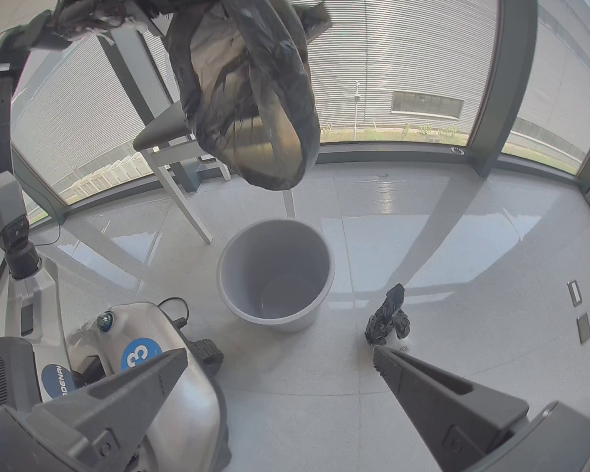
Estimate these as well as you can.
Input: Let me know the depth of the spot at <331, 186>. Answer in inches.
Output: 32.7 in
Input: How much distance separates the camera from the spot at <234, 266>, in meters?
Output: 0.422 m
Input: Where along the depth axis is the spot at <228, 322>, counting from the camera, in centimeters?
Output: 53.2 cm
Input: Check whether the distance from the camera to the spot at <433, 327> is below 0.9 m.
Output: yes
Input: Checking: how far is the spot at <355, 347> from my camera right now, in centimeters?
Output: 46.6 cm
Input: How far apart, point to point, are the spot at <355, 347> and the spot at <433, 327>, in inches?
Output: 9.2 in
